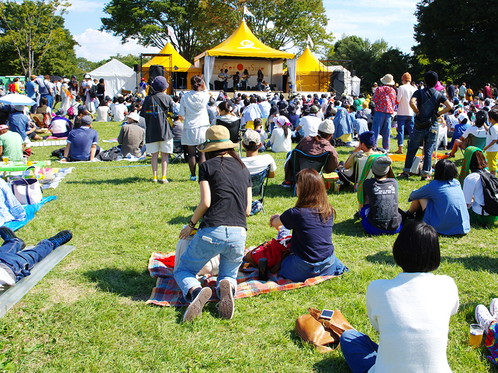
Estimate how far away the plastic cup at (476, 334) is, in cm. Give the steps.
Opposite edges: (476, 323), (475, 347)
Actual span ≈ 16.4 cm
Span in the image = √((476 − 475)² + (347 − 323)²) = 24 px
Focal length ≈ 430 px
Distance from the camera = focal length × actual span ÷ span in the image = 430 × 16.4 ÷ 24 = 293.8 cm
